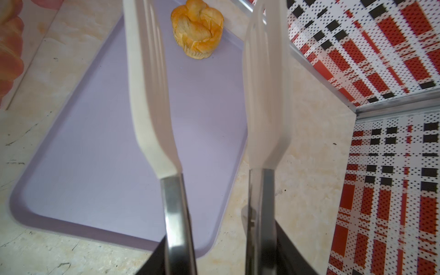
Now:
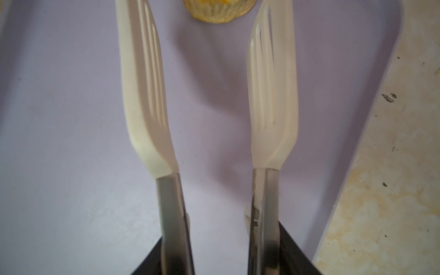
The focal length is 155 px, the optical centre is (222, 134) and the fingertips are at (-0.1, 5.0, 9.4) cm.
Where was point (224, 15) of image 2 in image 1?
[199, 56]
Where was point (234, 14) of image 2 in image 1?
[203, 56]
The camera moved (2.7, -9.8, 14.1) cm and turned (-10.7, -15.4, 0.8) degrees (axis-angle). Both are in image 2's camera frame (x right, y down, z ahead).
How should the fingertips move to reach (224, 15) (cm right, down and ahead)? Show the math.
In image 1: (199, 56)
Lens distortion: small, but non-square pixels can throw off triangulation
Depth by eye ≈ 10.9 cm
Right of the camera ≈ 0.1 cm
Down from the camera ≈ -7.9 cm
Offset = (right, down, depth) − fingertips = (0.1, -7.9, 10.9) − (-0.1, 5.0, 9.4) = (0.2, -12.9, 1.5) cm
Would the fingertips close on that exact spot? no
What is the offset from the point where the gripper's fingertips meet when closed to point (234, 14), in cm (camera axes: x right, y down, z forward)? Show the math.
In image 1: (203, 56)
Lens distortion: small
Without the rotation = (203, 56) rotated by (10.7, 15.4, -0.8) degrees = (244, 15)
Disparity in x = 244 − 234 = 10 px
Pixels from centre = 244 − 222 = 22 px
Depth = (focal length × move right − pixels from centre × move ahead) / disparity = (155 × 2.7 − 22 × 14.1) / 10 = (418.5 − 310.2) / 10 = 108.3 / 10 = 10.8 cm
Right of the camera ≈ 0.8 cm
Down from the camera ≈ -7.9 cm
Offset = (right, down, depth) − fingertips = (0.8, -7.9, 10.8) − (-0.1, 5.0, 9.4) = (0.9, -12.9, 1.4) cm
Would the fingertips close on that exact spot? no
